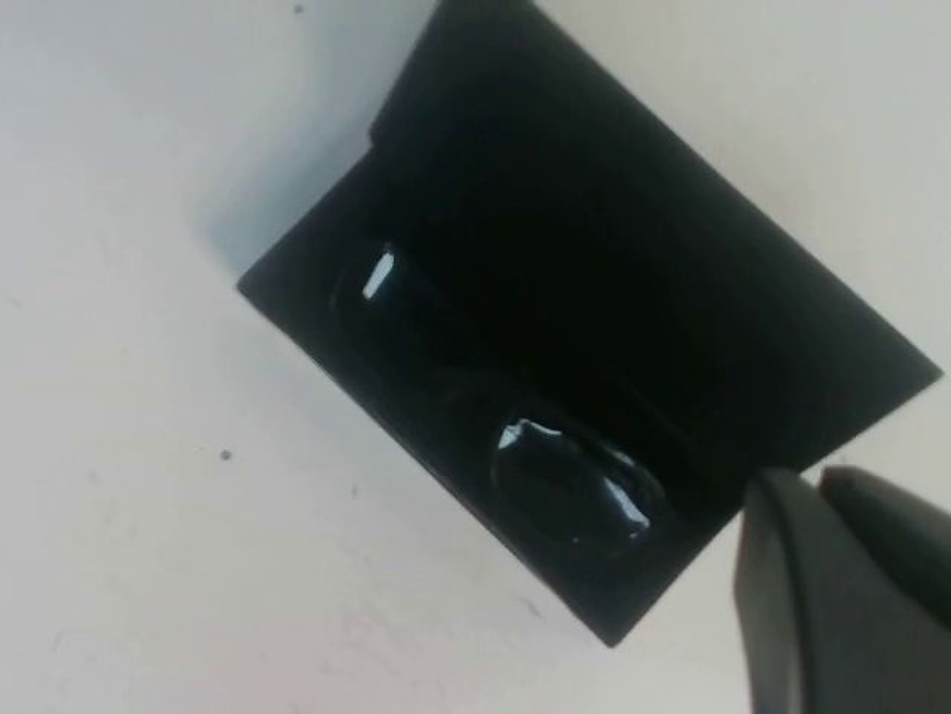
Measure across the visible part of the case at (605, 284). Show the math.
Real size ≈ 12.6 cm
Opposite edges: (434, 475), (710, 167)
Size in pixels = sqrt((710 - 434)^2 + (475 - 167)^2) = 414 px
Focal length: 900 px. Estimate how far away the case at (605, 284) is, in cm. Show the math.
Depth = focal length * real size / size in pixels = 900 * 12.6 / 414 = 27.4 cm
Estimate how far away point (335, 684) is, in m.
0.313
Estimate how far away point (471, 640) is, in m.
0.312
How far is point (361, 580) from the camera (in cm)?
31.6
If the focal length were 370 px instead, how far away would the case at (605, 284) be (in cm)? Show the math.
Depth = focal length * real size / size in pixels = 370 * 12.6 / 414 = 11.3 cm
